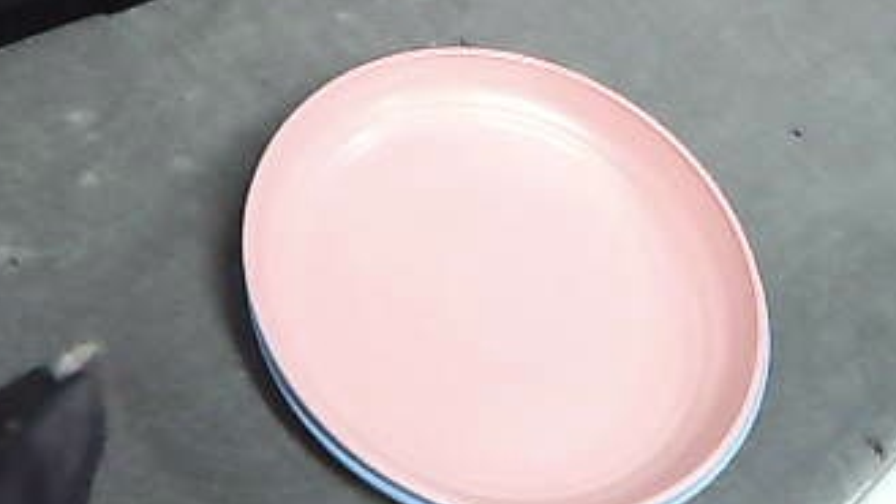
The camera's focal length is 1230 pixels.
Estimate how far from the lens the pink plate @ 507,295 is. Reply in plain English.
Seen from the camera, the pink plate @ 507,295 lies at a depth of 18.9 in.
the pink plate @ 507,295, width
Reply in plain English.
In reality, the pink plate @ 507,295 is 7.9 in wide.
